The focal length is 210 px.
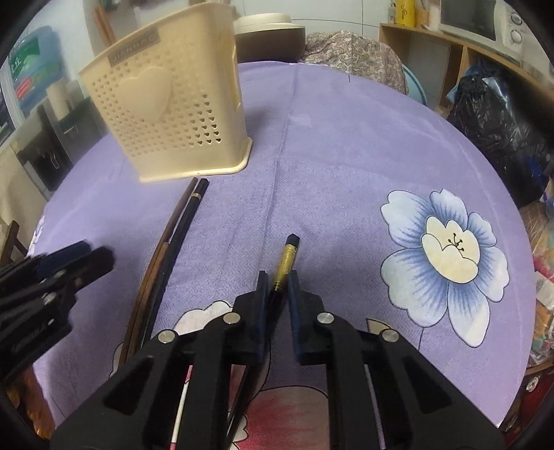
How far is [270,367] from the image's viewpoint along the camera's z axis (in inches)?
3.87

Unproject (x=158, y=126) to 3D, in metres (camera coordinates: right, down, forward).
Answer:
(-0.105, -0.085, 0.152)

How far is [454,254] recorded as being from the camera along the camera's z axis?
0.122m

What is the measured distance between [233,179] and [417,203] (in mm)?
165

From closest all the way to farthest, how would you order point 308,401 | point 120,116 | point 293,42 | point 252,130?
point 308,401 < point 120,116 < point 252,130 < point 293,42

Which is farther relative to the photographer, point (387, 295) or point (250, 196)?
point (250, 196)

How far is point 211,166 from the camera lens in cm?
19.3

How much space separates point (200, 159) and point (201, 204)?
4.6 centimetres

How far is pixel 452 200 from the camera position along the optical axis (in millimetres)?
151

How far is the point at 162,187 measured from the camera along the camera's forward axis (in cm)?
19.7

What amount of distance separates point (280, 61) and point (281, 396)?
0.761m

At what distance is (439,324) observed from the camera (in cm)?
9.6

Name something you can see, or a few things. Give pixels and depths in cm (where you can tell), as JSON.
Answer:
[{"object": "gold band", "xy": [285, 262]}, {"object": "round table", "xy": [346, 155], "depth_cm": 19.5}]

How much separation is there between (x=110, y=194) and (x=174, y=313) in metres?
0.192

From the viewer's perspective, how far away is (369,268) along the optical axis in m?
0.127

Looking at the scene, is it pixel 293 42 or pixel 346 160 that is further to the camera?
pixel 293 42

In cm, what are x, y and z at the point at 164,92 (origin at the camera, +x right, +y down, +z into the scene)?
(-8.7, -10.1, 12.4)

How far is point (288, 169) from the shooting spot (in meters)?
0.189
